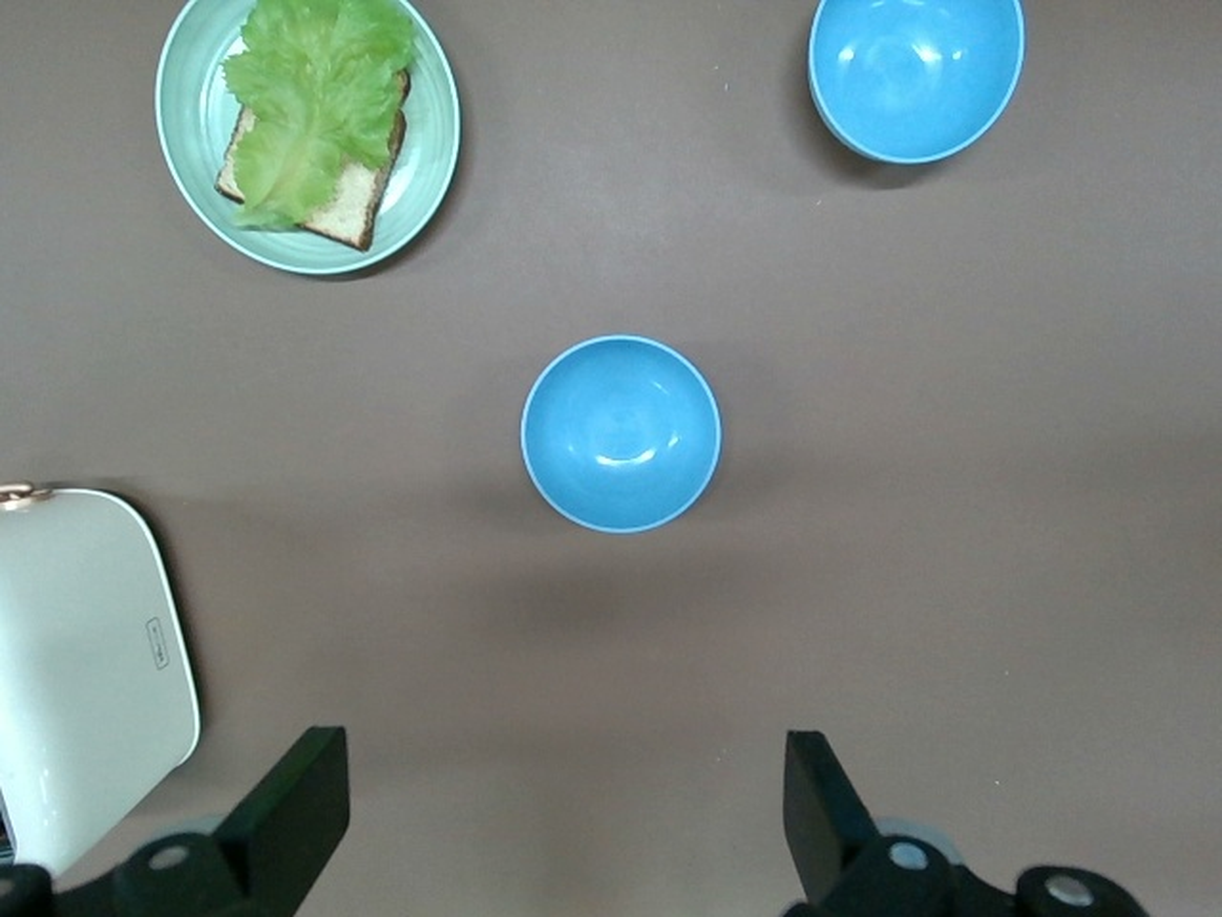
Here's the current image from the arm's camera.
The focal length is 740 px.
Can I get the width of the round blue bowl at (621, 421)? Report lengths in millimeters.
135 millimetres.
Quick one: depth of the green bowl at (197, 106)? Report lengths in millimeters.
493 millimetres.
